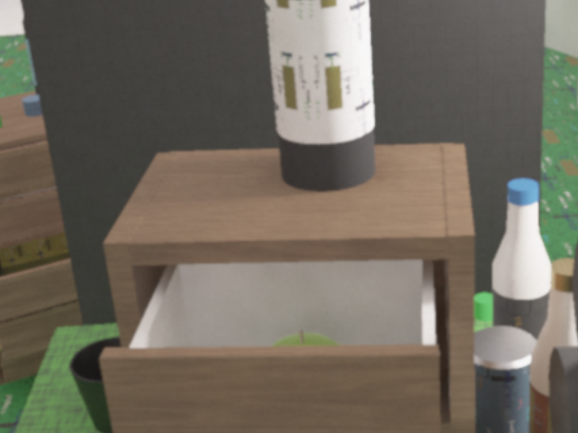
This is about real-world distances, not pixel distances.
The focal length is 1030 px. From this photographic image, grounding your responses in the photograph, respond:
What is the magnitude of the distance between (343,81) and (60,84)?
2.205ft

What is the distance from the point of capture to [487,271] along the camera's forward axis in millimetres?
1452

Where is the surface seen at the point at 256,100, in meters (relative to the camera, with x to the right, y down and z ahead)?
(-0.042, -0.151, 1.347)

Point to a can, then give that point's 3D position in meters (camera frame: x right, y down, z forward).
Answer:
(502, 384), at (0.203, 0.160, 0.970)

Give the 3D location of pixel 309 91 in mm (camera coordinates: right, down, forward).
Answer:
(15, -93, 763)

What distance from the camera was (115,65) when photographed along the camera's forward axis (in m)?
1.329

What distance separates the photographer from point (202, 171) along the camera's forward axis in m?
0.854

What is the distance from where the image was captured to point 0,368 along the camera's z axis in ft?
8.059

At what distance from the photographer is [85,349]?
3.669 ft

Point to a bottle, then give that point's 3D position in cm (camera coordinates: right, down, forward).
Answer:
(521, 265), at (23.8, 5.0, 104.6)

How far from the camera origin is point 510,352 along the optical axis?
979 mm

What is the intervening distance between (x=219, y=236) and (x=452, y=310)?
175 millimetres

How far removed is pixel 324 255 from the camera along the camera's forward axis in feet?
2.390

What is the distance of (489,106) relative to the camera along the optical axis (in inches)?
53.06
